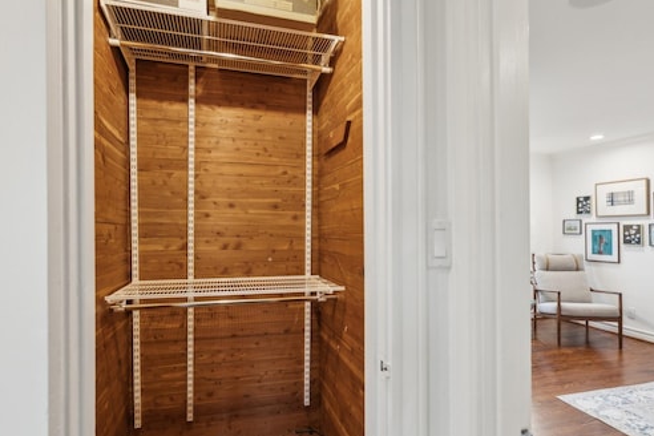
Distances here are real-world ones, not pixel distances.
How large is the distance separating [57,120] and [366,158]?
0.71 metres

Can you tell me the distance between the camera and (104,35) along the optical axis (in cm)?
140

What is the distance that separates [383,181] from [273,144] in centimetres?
118

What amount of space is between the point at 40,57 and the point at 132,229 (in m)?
1.34

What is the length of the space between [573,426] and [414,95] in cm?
285

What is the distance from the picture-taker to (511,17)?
28.4 inches

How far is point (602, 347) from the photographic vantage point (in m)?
4.07

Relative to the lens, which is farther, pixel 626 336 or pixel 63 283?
pixel 626 336

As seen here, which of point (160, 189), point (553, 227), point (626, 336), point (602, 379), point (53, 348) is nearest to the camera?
point (53, 348)

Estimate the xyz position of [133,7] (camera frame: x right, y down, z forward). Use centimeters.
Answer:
(-68, -75, 135)

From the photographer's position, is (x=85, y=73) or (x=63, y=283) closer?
(x=63, y=283)

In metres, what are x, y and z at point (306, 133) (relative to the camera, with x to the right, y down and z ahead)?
(-0.11, -0.46, 2.03)

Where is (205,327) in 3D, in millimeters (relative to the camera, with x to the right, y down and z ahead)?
(-614, 560, 1914)

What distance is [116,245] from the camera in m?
1.56

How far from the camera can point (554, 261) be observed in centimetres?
477

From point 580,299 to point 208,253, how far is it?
4725 millimetres

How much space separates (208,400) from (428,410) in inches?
55.3

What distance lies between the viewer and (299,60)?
1.82 meters

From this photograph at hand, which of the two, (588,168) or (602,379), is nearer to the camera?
(602,379)

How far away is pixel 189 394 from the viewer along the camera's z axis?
1.88 m

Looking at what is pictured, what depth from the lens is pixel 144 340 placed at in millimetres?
1841

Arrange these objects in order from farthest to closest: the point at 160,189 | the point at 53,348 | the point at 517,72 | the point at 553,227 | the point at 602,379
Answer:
the point at 553,227, the point at 602,379, the point at 160,189, the point at 517,72, the point at 53,348

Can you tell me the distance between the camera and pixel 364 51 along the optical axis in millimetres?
1087
